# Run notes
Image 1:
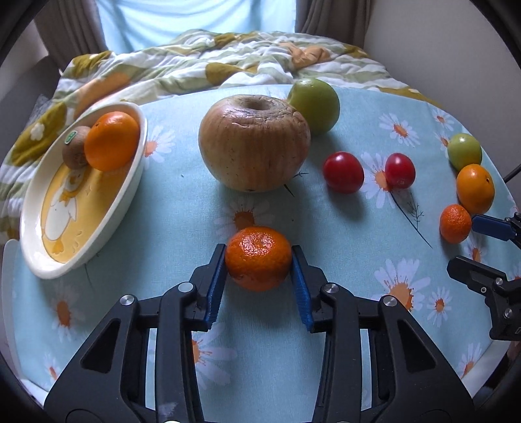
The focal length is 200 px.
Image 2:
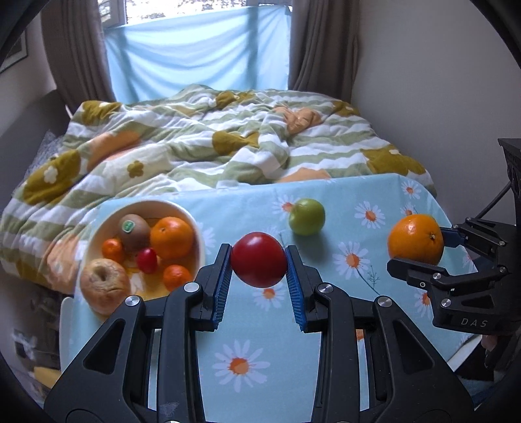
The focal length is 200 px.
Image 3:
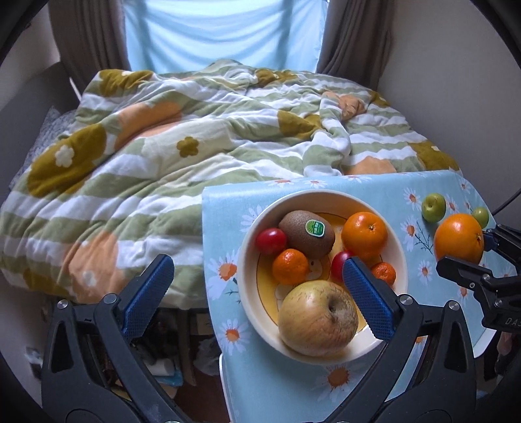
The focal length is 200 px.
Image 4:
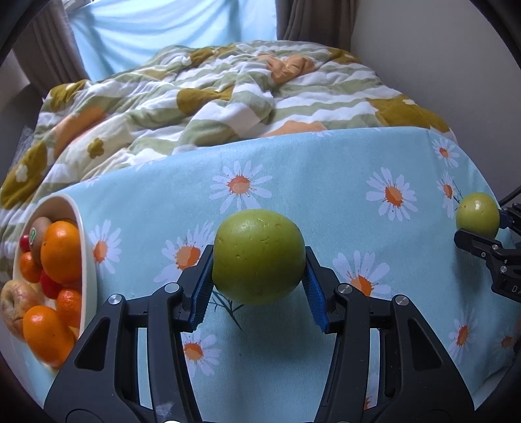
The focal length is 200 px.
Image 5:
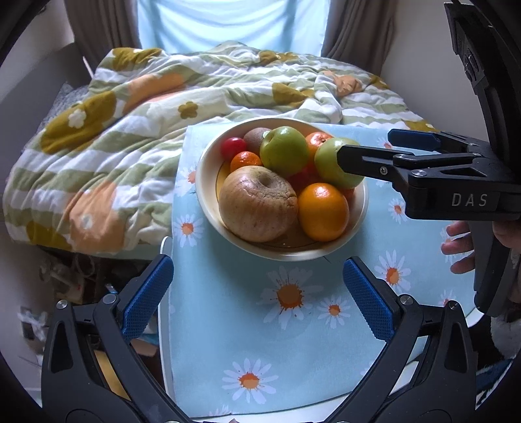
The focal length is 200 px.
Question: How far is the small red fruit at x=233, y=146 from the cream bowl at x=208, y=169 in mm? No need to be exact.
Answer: roughly 40 mm

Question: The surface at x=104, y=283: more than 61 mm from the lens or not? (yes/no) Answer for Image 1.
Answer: yes

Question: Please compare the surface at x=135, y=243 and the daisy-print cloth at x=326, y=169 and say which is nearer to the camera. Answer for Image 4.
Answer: The surface at x=135, y=243, I think.

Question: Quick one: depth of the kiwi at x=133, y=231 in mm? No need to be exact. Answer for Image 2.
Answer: Looks like 234 mm.

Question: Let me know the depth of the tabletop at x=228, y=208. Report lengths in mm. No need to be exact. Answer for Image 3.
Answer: I'd say 260 mm.

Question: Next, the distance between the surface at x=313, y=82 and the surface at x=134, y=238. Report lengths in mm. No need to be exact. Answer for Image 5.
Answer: They're about 885 mm apart.

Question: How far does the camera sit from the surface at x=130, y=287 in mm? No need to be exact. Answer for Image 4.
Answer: 130 mm, roughly.

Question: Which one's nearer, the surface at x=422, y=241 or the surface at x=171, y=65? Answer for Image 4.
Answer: The closer one is the surface at x=422, y=241.

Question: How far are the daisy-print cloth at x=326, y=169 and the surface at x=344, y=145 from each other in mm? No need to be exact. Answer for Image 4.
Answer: It's about 43 mm.

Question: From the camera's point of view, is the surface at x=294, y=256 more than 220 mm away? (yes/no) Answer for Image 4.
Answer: no

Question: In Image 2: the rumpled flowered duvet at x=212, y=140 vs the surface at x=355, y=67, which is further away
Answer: The surface at x=355, y=67 is further away.

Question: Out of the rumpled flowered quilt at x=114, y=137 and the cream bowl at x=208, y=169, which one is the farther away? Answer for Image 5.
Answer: The rumpled flowered quilt is further away.

